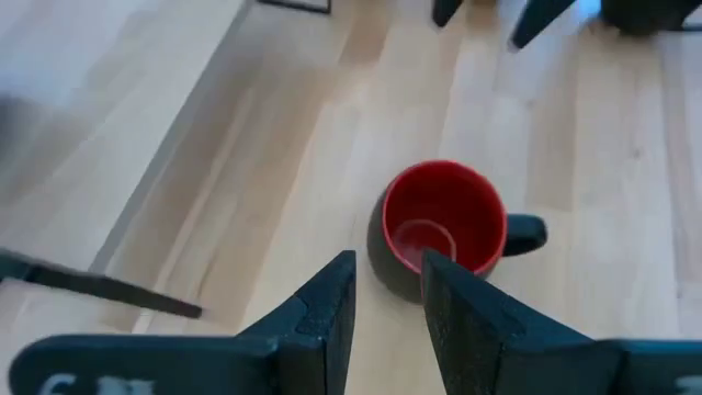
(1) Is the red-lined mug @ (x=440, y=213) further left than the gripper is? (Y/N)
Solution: N
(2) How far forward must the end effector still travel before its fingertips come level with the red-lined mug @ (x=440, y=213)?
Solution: 7.2 inches
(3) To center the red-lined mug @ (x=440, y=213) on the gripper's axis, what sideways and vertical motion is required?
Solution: right by 2.5 inches, down by 2.2 inches
